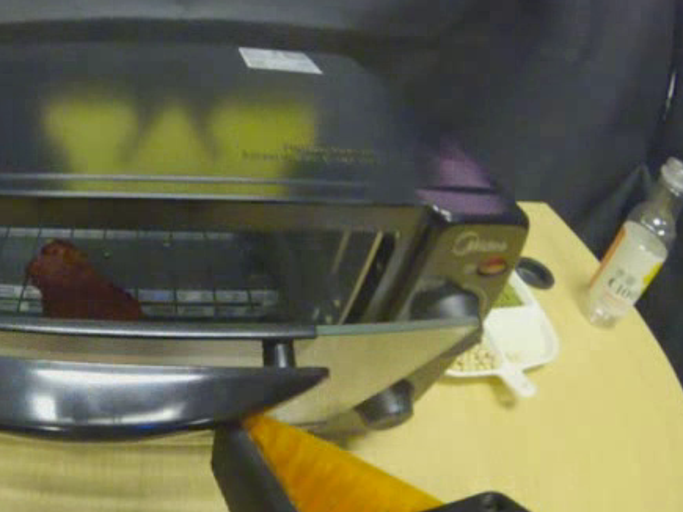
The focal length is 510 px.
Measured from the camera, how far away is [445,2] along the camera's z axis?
559 mm

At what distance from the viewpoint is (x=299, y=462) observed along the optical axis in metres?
0.121

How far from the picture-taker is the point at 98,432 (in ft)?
0.341

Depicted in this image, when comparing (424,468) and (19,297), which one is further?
(424,468)

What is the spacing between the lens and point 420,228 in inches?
7.69

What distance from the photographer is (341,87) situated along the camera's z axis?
0.928 feet

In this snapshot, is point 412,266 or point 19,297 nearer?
point 412,266

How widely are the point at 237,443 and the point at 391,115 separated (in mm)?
199

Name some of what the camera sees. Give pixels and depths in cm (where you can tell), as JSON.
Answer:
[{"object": "small white dish", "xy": [503, 346], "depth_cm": 40.4}, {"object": "dark curved handle", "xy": [79, 393], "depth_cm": 10.5}, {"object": "small clear bottle", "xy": [635, 252]}, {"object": "black toaster oven", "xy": [120, 167], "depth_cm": 15.8}]

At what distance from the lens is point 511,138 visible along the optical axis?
727 mm

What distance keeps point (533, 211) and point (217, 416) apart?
612 mm

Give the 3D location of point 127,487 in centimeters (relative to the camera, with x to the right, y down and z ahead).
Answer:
(-10.3, 15.3, 24.0)

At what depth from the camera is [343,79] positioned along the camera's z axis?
0.297 meters

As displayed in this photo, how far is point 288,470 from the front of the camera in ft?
0.385

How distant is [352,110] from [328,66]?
0.086 meters

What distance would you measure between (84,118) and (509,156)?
0.686m

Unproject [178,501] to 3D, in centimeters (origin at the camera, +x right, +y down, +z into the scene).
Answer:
(-7.4, 16.0, 24.4)

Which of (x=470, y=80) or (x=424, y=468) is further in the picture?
(x=470, y=80)
